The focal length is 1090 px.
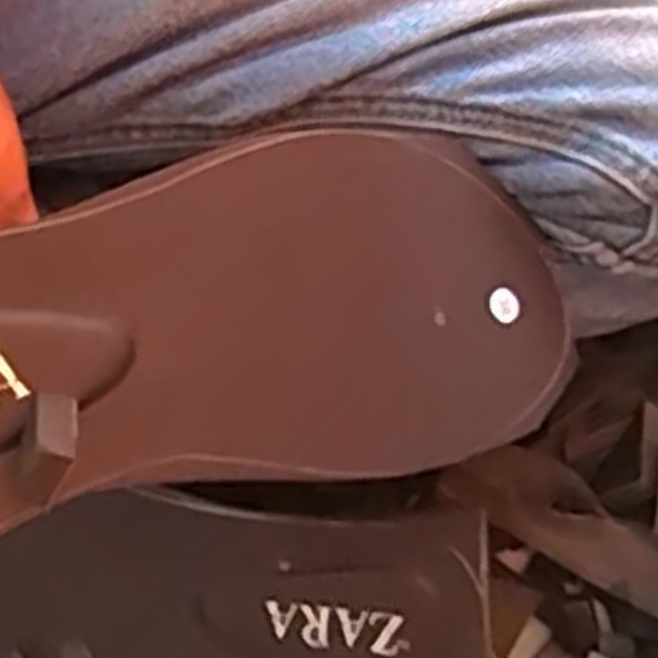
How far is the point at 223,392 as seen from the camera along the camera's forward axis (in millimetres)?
295

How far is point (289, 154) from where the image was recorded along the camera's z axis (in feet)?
1.041

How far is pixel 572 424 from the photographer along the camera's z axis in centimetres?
42.5

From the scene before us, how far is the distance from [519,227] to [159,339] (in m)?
0.130

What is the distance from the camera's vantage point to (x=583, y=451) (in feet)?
1.379

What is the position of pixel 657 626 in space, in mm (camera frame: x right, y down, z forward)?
(120, 107, 419)

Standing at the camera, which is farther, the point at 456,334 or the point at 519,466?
the point at 519,466

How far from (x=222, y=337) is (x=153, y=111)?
0.098 meters

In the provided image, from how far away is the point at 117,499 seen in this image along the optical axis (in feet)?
1.260

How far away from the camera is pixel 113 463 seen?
0.279 meters

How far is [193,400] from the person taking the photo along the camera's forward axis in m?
0.290

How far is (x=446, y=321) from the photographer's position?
335mm

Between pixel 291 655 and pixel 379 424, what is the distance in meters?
0.105

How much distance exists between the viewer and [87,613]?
0.387m

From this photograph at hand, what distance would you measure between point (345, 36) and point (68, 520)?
19.1cm

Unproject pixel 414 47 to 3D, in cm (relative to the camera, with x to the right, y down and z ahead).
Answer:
(2.8, -9.1, 34.2)

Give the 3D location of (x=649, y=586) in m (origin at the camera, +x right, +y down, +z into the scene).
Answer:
(0.115, 0.091, 0.410)

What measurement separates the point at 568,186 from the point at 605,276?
0.038 metres

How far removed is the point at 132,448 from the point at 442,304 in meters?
0.107

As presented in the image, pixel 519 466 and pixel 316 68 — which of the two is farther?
pixel 519 466
